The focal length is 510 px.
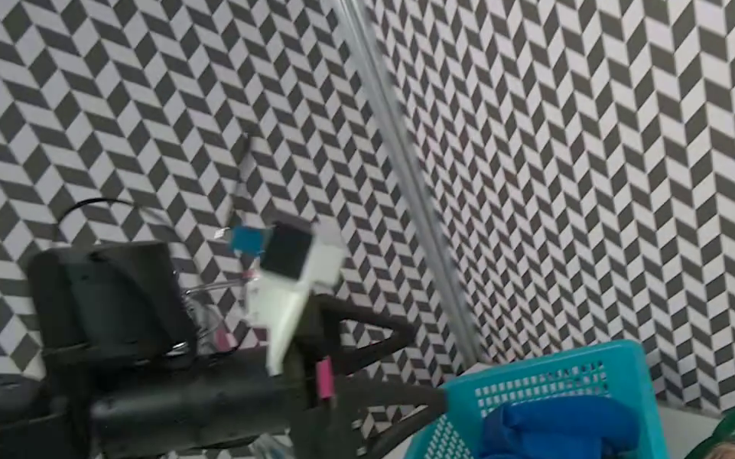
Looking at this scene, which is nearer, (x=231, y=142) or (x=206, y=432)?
(x=206, y=432)

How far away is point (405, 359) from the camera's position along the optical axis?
85.3 centimetres

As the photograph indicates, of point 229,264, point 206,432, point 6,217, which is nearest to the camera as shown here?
point 206,432

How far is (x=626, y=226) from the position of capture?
0.54m

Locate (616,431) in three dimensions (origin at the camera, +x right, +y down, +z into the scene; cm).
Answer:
(25.8, 19.4, 46.8)

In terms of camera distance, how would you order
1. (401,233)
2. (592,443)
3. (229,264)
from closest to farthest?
(592,443), (229,264), (401,233)

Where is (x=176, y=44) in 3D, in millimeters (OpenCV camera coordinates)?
(-207, -189, 728)

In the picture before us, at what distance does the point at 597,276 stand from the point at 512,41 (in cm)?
27.1

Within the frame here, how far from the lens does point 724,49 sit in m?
0.40

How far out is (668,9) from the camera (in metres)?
0.43

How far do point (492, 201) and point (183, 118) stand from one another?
0.39 m

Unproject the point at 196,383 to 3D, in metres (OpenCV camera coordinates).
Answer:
(-0.099, 0.090, 0.334)

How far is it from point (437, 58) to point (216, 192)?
1.068 ft

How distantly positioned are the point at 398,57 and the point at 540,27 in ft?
0.89

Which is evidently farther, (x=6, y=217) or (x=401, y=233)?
(x=401, y=233)

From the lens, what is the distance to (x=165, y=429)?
0.33 m

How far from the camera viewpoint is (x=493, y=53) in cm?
62.6

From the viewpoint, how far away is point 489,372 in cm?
60.5

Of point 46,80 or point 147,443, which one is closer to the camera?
point 147,443

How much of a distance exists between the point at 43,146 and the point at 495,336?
0.61m

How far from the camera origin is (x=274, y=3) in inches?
30.79

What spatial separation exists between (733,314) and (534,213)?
27.1 centimetres

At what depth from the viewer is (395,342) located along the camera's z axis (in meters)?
0.40
